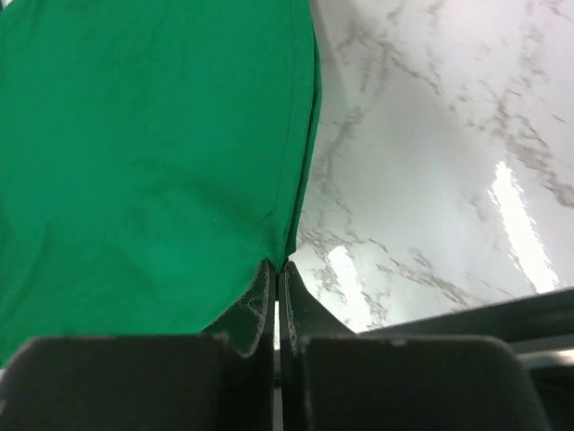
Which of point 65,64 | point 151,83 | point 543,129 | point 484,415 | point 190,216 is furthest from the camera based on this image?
point 65,64

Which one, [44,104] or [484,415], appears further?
[44,104]

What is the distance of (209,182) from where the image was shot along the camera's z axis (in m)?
0.31

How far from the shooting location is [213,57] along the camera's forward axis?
310 mm

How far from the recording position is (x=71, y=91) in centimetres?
38.6

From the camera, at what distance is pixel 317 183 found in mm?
293

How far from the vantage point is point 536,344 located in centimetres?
24.2

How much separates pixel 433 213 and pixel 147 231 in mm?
246

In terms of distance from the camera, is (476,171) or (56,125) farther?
(56,125)

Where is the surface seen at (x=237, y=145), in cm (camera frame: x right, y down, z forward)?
(-4.1, -5.9, 30.2)

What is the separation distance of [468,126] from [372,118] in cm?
6.5

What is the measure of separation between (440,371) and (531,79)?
255mm

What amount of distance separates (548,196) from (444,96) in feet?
0.30

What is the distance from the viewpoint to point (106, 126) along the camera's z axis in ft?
1.20

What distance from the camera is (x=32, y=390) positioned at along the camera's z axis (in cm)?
3.1

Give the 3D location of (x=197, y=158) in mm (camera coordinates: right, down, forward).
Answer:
(-78, -50, 317)

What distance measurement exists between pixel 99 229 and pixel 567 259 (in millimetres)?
391

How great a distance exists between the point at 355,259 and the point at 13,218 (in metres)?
0.40

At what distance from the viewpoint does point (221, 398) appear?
38 mm

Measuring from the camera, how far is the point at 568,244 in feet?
0.74

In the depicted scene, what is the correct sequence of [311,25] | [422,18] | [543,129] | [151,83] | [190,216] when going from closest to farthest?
[543,129] < [422,18] < [311,25] < [190,216] < [151,83]

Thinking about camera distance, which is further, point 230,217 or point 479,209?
point 230,217

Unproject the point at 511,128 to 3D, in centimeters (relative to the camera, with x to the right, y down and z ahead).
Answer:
(14.3, -5.6, 23.1)
